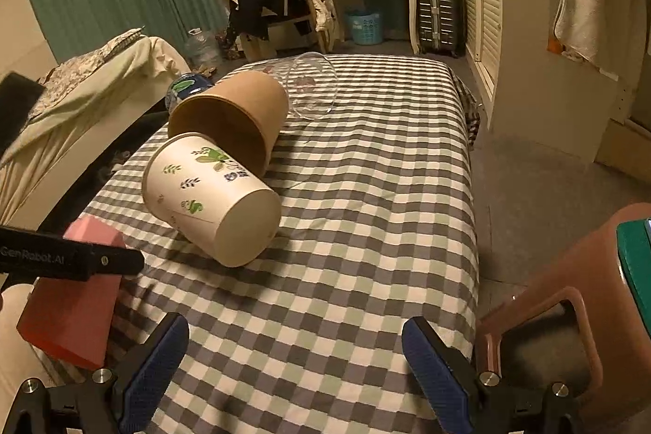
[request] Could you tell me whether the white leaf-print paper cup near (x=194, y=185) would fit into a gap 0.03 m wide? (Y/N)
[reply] N
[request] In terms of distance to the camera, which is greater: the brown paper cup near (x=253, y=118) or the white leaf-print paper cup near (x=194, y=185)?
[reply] the brown paper cup
